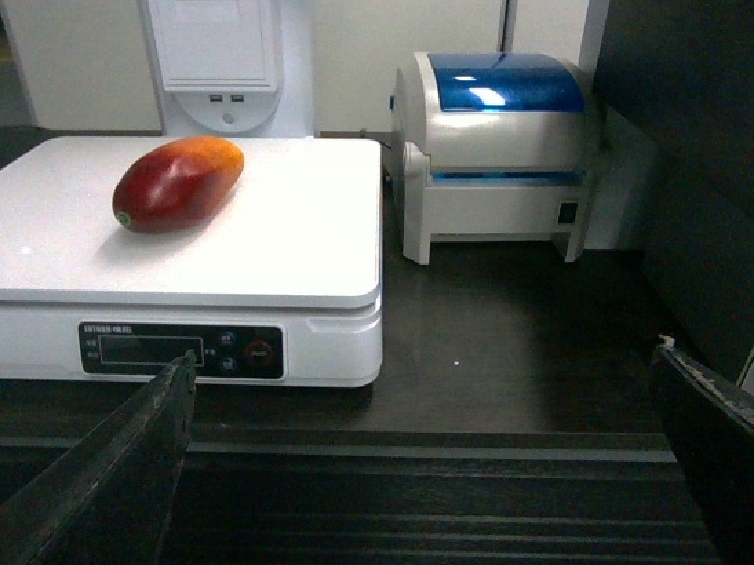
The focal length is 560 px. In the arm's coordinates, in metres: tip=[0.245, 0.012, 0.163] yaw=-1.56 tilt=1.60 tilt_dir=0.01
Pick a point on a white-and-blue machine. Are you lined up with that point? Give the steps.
White-and-blue machine: at (498, 153)
Spot straight below the gripper: below the image
Offset right in the image ≈ 0.101 m
Offset up in the image ≈ 0.384 m
Image right, in the arm's axes = (cos(yaw), sin(yaw)) = (cos(-1.56), sin(-1.56)) = (0.011, -1.000)
Image up, in the arm's axes = (-sin(yaw), cos(yaw)) = (1.000, 0.011)
Move = offset right × image right + offset up × image up = 0.101 × (0.011, -1.000) + 0.384 × (1.000, 0.011) = (0.385, -0.097) m
New position = tip + move = (0.245, 0.012) + (0.385, -0.097) = (0.630, -0.085) m
Distance to move = √(0.385² + (-0.097)²) = 0.397 m
Lined up (within 0.02 m)? 0.397 ≥ 0.02, so no
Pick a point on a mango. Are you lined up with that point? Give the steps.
Mango: at (178, 185)
Spot straight below the gripper: below the image
Offset right in the image ≈ -0.139 m
Offset up in the image ≈ 0.273 m
Image right, in the arm's axes = (cos(yaw), sin(yaw)) = (cos(-1.56), sin(-1.56)) = (0.011, -1.000)
Image up, in the arm's axes = (-sin(yaw), cos(yaw)) = (1.000, 0.011)
Move = offset right × image right + offset up × image up = -0.139 × (0.011, -1.000) + 0.273 × (1.000, 0.011) = (0.271, 0.142) m
New position = tip + move = (0.245, 0.012) + (0.271, 0.142) = (0.516, 0.154) m
Distance to move = √(0.271² + 0.142²) = 0.306 m
Lined up (within 0.02 m)? 0.306 ≥ 0.02, so no
